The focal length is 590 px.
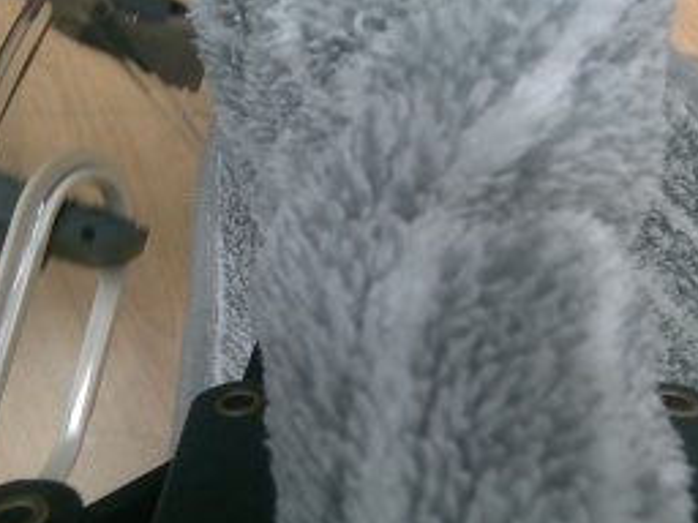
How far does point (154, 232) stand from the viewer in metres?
0.257

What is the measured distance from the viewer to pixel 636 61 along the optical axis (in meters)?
0.063

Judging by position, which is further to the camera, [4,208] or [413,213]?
[4,208]

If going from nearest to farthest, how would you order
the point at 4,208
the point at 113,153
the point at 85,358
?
the point at 4,208
the point at 85,358
the point at 113,153

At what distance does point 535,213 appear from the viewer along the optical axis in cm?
6.1

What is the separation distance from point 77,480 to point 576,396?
0.749 feet

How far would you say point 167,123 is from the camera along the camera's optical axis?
0.888 feet

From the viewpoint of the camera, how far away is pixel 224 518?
0.205ft

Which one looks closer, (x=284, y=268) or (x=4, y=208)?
(x=284, y=268)

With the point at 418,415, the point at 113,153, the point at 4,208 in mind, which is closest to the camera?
the point at 418,415

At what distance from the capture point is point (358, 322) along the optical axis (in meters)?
0.060

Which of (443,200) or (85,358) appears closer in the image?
(443,200)

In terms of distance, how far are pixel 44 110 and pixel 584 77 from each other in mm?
280

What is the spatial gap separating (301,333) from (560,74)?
1.50 inches

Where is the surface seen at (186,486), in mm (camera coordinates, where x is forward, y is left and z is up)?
(67, 18, -26)

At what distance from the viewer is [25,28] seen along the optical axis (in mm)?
143

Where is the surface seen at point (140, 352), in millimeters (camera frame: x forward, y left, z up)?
(243, 85, -37)

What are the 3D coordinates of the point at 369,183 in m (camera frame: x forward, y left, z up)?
(0.062, -0.002, 0.008)

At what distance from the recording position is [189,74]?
15.5 cm

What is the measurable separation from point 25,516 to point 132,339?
0.186m

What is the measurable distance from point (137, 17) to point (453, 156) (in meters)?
0.107

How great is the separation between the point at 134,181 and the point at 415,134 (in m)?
0.228

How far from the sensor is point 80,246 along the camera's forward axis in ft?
0.411
